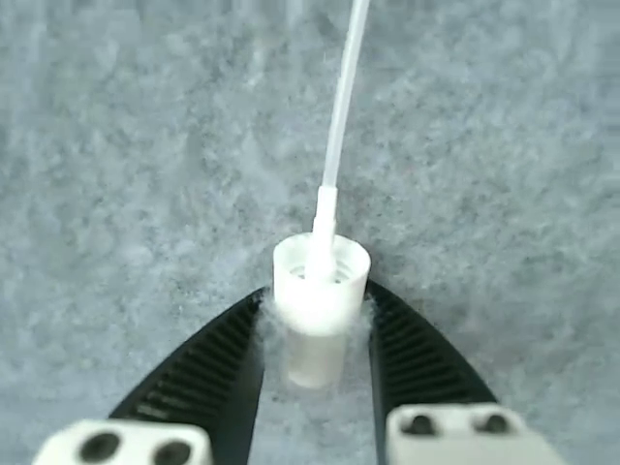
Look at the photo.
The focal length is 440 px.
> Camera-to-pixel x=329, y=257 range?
10.6 centimetres
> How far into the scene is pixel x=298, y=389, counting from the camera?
14.0 centimetres
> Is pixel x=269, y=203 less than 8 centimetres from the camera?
no
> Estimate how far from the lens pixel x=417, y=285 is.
12.2 centimetres
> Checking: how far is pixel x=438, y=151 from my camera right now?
10.5 centimetres
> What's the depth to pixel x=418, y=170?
10.7 centimetres
